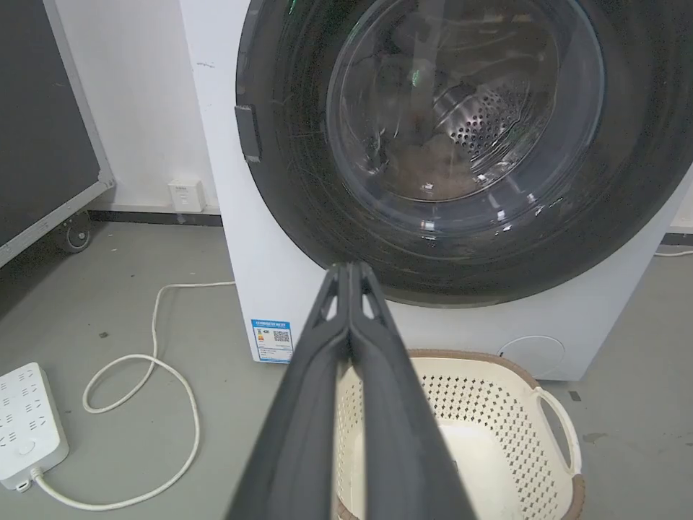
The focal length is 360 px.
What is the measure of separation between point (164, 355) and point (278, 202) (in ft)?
1.650

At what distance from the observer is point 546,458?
1.487ft

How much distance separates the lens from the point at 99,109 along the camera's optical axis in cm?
101.6

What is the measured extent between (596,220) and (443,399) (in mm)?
361

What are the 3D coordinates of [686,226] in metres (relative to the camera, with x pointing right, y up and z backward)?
(1.050, 0.103, -1.025)

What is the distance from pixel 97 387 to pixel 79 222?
0.629m

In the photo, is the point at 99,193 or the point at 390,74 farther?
the point at 99,193

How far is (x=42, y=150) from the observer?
2.891ft

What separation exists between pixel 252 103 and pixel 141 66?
0.794m

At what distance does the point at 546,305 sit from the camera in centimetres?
54.2

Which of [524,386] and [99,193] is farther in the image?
[99,193]

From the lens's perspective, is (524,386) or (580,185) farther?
(524,386)

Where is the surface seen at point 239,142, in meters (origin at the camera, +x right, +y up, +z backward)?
(-0.133, 0.146, -0.438)

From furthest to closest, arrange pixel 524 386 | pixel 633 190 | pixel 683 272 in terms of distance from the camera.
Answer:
pixel 683 272
pixel 524 386
pixel 633 190

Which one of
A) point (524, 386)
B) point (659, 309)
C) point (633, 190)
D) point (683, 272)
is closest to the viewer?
point (633, 190)

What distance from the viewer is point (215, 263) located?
102.2 cm

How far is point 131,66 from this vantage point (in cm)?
93.7

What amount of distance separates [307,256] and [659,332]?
2.736 ft

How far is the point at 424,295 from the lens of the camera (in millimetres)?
497

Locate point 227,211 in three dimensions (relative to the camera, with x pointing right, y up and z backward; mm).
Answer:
(-169, 68, -501)

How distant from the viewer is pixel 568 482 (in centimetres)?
39.9

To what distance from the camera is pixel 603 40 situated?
0.322 metres

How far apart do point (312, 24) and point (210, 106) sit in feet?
0.510
